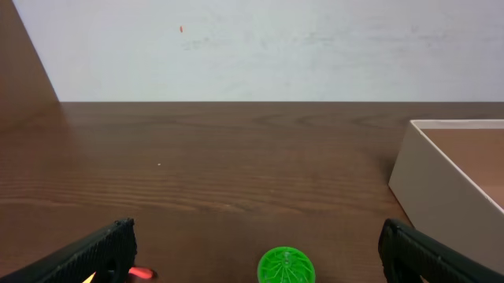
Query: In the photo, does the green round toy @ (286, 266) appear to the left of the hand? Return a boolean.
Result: False
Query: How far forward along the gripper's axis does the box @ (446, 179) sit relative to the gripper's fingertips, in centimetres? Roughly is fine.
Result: Approximately 13 centimetres
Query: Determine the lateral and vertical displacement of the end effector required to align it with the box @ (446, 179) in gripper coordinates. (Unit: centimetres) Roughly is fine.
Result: 18 centimetres right, then 7 centimetres down
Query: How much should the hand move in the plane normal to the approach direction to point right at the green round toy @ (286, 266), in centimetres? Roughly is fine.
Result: 3 centimetres right, then 13 centimetres down
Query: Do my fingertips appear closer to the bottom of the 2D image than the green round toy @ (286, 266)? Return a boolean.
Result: False
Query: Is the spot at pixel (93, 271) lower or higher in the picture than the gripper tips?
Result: Lower
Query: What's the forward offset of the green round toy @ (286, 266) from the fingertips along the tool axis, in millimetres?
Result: Approximately 85 millimetres
